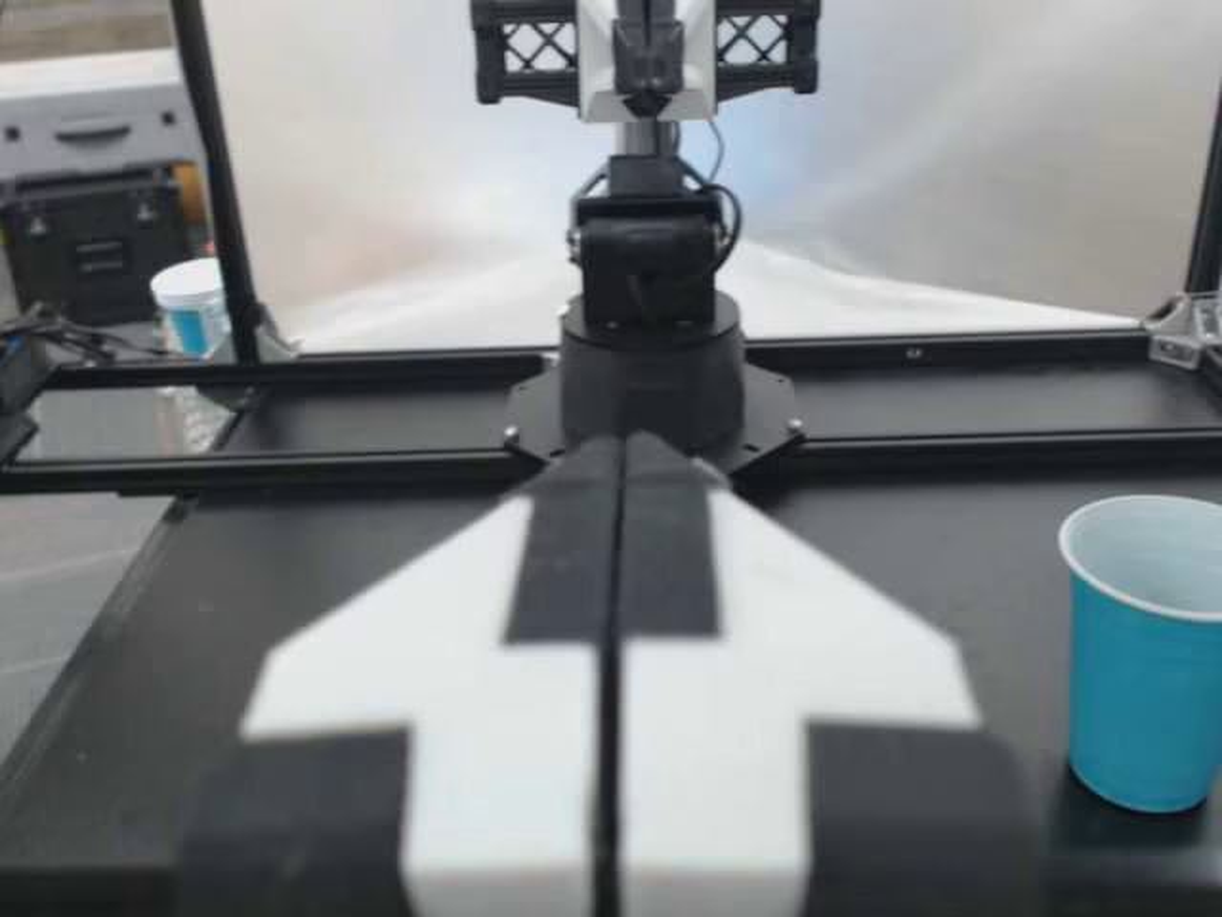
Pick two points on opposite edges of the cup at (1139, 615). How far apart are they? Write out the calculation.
Real size ≈ 13.9 cm
Opposite edges: (1139, 495), (1139, 810)
Size in the image = 810 − 495 = 315 px
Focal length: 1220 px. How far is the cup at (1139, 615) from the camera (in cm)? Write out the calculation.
Depth = focal length × real size ÷ size in the image = 1220 × 13.9 ÷ 315 = 53.8 cm
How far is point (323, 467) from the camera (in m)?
0.820
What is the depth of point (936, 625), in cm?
66.2
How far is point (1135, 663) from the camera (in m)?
0.499
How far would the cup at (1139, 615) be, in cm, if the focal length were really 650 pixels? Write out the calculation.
Depth = focal length × real size ÷ size in the image = 650 × 13.9 ÷ 315 = 28.7 cm
